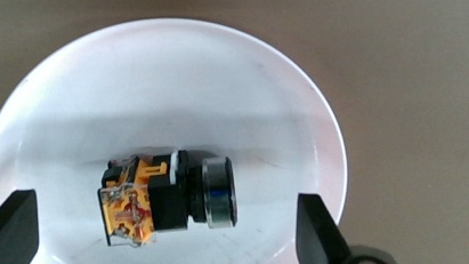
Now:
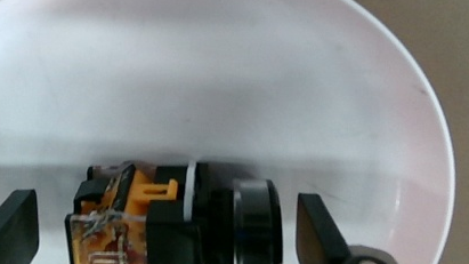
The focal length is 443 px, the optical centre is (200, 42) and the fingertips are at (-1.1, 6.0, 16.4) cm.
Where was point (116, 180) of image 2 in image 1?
[127, 167]
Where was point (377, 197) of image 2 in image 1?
[304, 163]
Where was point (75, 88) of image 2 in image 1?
[95, 109]
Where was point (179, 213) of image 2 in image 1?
[167, 181]
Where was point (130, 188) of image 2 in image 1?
[136, 170]
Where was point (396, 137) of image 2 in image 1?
[308, 122]
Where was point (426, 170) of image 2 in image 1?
[330, 142]
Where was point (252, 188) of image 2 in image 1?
[215, 163]
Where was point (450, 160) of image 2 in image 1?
[340, 139]
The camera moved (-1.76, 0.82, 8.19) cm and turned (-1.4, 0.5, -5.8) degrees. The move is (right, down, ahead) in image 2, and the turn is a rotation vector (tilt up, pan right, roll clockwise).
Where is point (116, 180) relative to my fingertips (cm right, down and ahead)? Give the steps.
In image 1: (127, 167)
Lens distortion: small
Without the rotation = (127, 167) rotated by (1.4, -0.5, 5.8) degrees = (112, 147)
Shift in y = 147 − 180 = -33 px
Pixels from centre = 147 − 42 = 105 px
Depth = (focal length × move down − pixels from centre × move ahead) ÷ shift = (443 × 0.82 − 105 × 8.19) ÷ (-33) = (363.26 − 859.95) ÷ (-33) = -496.69 ÷ (-33) = 15.1 cm
Right of the camera = (x − centre x) × depth ÷ focal length = (116 − 200) × 15.1 ÷ 443 = -2.9 cm
Down from the camera = (y − centre y) × depth ÷ focal length = (180 − 42) × 15.1 ÷ 443 = 4.7 cm
Offset = (right, down, depth) − fingertips = (-2.9, 4.7, 15.1) − (-1.1, 6.0, 16.4) = (-1.8, -1.3, -1.3) cm
Would the fingertips close on that exact spot? maybe
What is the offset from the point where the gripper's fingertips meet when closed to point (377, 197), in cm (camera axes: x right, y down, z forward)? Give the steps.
In image 1: (304, 163)
Lens distortion: small
Without the rotation = (304, 163) rotated by (1.4, -0.5, 5.8) degrees = (287, 161)
Shift in x = 287 − 377 = -90 px
Pixels from centre = 287 − 200 = 87 px
Depth = (focal length × move right − pixels from centre × move ahead) ÷ shift = (443 × (-1.76) − 87 × 8.19) ÷ (-90) = (-779.68 − 712.53) ÷ (-90) = -1492.21 ÷ (-90) = 16.6 cm
Right of the camera = (x − centre x) × depth ÷ focal length = (377 − 200) × 16.6 ÷ 443 = 6.6 cm
Down from the camera = (y − centre y) × depth ÷ focal length = (197 − 42) × 16.6 ÷ 443 = 5.8 cm
Offset = (right, down, depth) − fingertips = (6.6, 5.8, 16.6) − (-1.1, 6.0, 16.4) = (7.7, -0.2, 0.2) cm
Would the fingertips close on that exact spot? no
